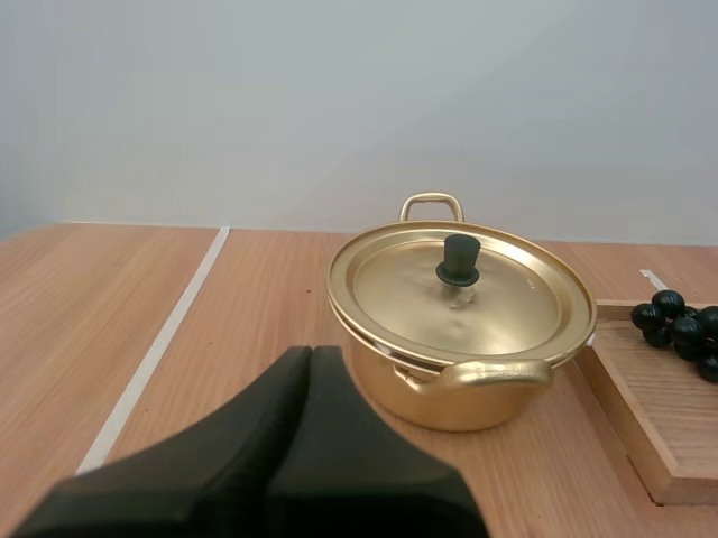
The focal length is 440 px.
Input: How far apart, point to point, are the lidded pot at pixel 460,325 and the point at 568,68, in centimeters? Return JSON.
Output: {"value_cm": 29.7}
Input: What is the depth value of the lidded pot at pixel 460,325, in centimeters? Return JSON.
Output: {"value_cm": 25.2}
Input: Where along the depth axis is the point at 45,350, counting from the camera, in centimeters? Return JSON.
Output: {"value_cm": 31.7}
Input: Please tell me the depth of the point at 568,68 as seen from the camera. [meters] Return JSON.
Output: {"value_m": 0.402}
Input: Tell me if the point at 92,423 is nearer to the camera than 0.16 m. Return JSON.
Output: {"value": false}
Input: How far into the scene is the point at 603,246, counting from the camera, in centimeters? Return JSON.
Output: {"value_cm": 49.4}
